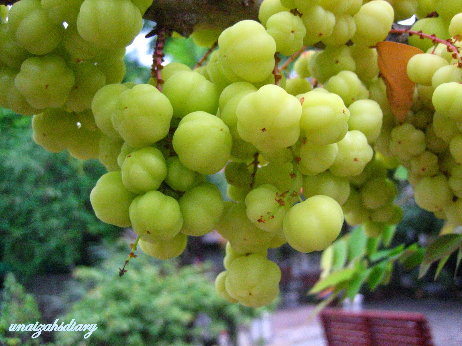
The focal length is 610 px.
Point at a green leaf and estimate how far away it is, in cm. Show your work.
Pixel: (332, 280)
Edge pixels: (308, 292), (354, 269)
Apparent span = sqrt((354 - 308)^2 + (292 - 269)^2) = 51 px
Actual span: about 3.3 cm
Depth = focal length * actual span / apparent span = 610 * 3.3 / 51 = 39.5 cm
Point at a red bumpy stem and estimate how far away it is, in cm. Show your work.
Pixel: (158, 57)
Edge pixels: (158, 90), (160, 27)
Apparent span = sqrt((160 - 158)^2 + (90 - 27)^2) = 63 px
Actual span: about 2.3 cm
Depth = focal length * actual span / apparent span = 610 * 2.3 / 63 = 22.3 cm
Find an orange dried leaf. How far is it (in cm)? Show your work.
Pixel: (397, 75)
Edge pixels: (392, 42), (402, 121)
Apparent span = sqrt((402 - 392)^2 + (121 - 42)^2) = 80 px
Actual span: about 3.2 cm
Depth = focal length * actual span / apparent span = 610 * 3.2 / 80 = 24.4 cm
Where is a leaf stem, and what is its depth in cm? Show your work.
Pixel: (206, 55)
Edge pixels: (194, 69), (217, 41)
Apparent span = sqrt((217 - 194)^2 + (69 - 41)^2) = 36 px
Actual span: about 1.6 cm
Depth = focal length * actual span / apparent span = 610 * 1.6 / 36 = 27.1 cm
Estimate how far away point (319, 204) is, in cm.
20.3
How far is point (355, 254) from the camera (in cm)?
40.6
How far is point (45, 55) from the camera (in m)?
0.227
